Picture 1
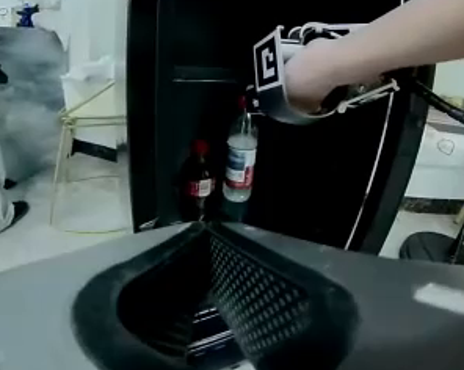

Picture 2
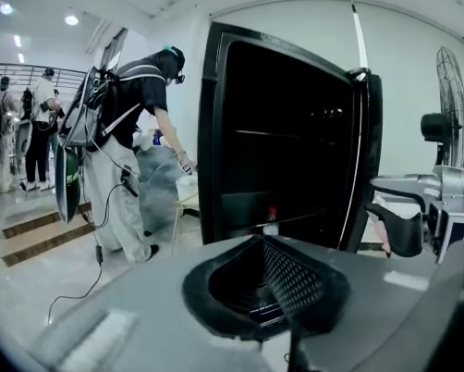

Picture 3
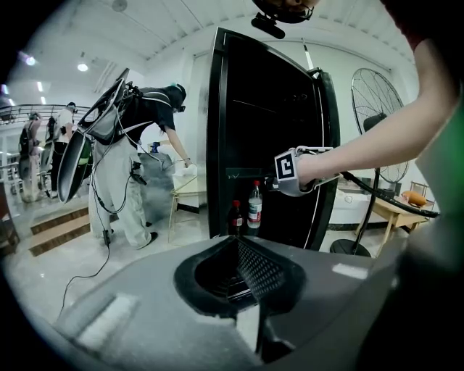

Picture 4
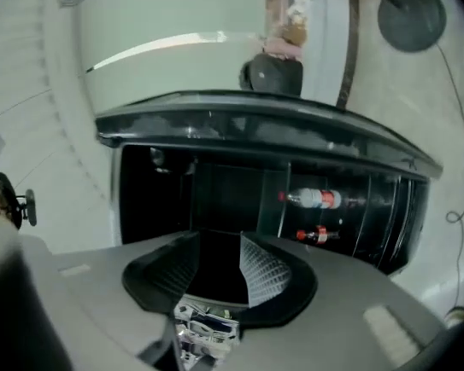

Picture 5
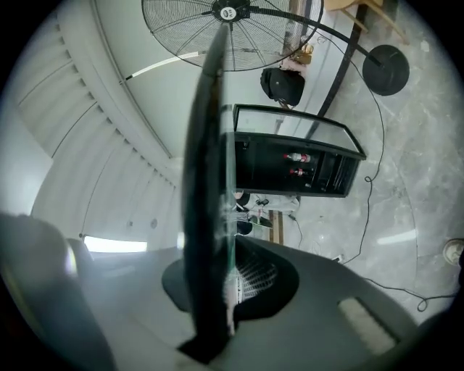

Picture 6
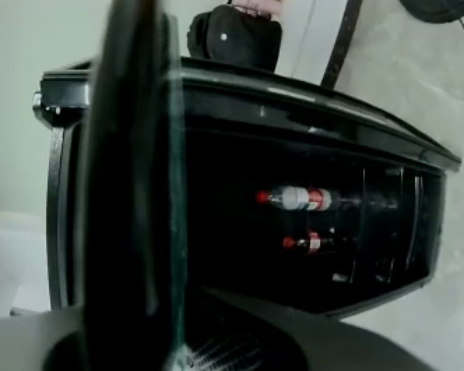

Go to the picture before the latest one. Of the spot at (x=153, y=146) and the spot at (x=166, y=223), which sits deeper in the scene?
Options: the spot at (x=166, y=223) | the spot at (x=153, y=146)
the spot at (x=166, y=223)
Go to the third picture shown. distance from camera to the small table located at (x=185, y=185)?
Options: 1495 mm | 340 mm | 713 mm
713 mm
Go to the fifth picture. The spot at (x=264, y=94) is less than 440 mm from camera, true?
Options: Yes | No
No
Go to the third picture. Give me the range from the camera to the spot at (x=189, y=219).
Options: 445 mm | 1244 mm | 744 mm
1244 mm
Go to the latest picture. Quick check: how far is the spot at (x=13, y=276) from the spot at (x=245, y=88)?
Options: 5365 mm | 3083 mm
3083 mm
